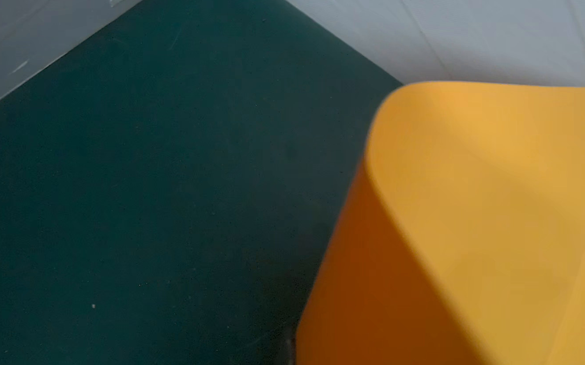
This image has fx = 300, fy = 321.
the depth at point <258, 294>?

roughly 22.1 cm

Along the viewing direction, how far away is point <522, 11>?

roughly 25.6 cm

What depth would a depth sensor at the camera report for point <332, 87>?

roughly 32.4 cm

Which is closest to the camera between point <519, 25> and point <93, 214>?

point <93, 214>

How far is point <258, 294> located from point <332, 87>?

roughly 21.4 cm

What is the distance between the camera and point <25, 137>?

roughly 21.7 cm

